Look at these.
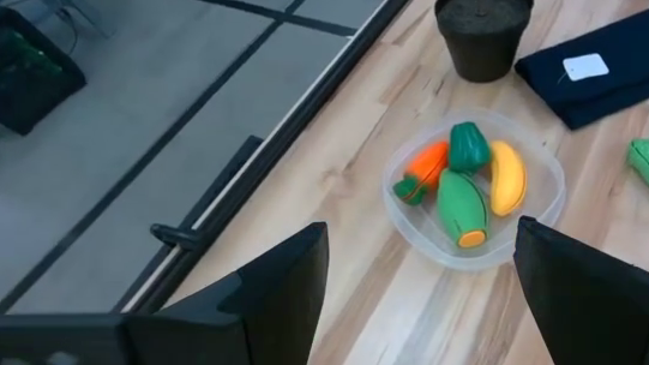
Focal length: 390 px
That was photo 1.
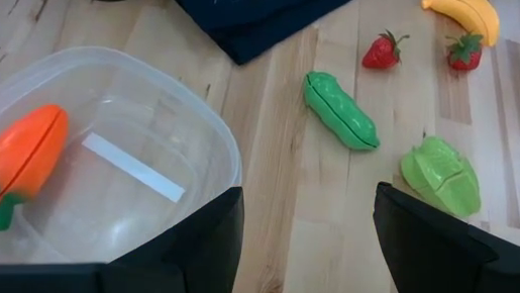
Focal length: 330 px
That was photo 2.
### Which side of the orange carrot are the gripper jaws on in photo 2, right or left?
Right

